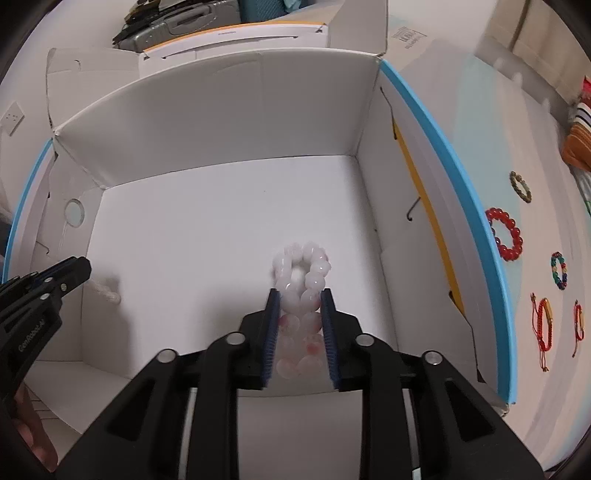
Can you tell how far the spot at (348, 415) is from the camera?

Approx. 137mm.

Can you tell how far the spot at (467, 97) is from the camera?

Approx. 363mm.

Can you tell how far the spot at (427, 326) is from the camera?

Approx. 116mm.

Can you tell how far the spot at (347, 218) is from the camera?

Approx. 201mm.

